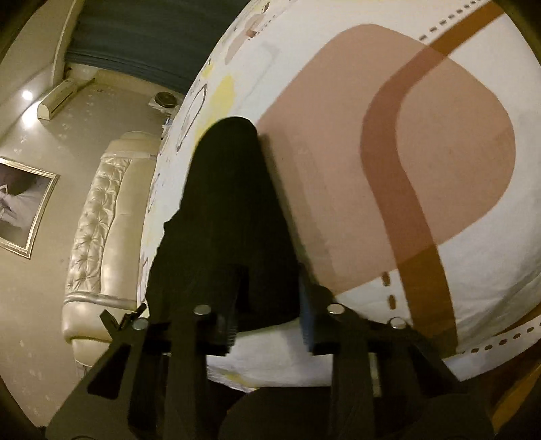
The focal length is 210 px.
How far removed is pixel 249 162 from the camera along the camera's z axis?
141 mm

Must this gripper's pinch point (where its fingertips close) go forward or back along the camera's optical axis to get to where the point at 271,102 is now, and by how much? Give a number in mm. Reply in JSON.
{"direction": "forward", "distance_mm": 57}

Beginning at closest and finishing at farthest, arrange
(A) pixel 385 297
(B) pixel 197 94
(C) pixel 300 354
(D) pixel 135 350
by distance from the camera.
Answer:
(D) pixel 135 350 < (A) pixel 385 297 < (C) pixel 300 354 < (B) pixel 197 94

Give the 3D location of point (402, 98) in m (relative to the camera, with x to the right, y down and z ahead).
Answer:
(0.068, -0.062, 0.078)

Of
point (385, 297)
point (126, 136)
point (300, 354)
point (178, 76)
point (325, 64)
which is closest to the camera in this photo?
point (385, 297)

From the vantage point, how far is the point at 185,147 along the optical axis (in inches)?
21.11

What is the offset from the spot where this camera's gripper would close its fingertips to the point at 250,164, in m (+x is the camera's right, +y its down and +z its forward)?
(-0.015, -0.074, 0.011)

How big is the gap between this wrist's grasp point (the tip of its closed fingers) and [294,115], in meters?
0.120

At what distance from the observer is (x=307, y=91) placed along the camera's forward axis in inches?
5.58

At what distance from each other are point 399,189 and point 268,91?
0.180 m

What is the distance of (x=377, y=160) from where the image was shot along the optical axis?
8.9cm

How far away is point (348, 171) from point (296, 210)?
41 millimetres

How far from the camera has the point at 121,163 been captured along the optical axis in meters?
1.439

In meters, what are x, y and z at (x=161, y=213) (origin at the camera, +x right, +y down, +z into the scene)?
(-0.373, -0.014, 0.641)

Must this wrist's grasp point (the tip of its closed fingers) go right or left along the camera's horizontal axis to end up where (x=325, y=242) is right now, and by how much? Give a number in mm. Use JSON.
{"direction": "right", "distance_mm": 28}

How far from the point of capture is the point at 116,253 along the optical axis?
106.6cm

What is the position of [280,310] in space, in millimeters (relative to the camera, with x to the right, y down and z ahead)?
(5, 49, 101)

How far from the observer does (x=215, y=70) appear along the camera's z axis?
0.550m

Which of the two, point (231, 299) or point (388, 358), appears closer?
point (388, 358)

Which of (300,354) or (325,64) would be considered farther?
(325,64)

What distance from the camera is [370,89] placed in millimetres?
95

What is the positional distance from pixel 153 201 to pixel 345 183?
3.796ft

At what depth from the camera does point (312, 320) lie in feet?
0.231

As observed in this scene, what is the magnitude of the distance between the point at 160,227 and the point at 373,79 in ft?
2.163

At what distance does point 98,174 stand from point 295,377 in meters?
1.989

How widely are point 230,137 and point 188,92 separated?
1484 mm
